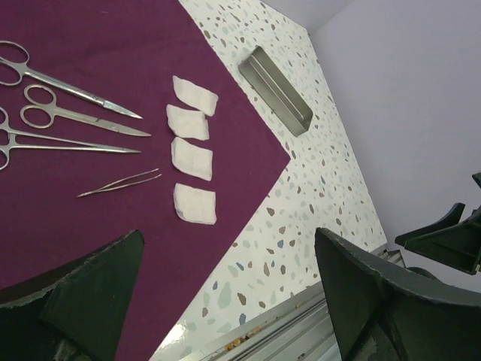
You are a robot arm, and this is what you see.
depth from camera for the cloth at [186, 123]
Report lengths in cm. 43.2 centimetres.
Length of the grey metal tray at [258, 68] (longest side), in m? 0.202 metres.
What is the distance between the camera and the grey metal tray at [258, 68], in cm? 62.1 centimetres.
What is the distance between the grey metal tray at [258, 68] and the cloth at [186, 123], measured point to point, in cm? 27.1 centimetres.
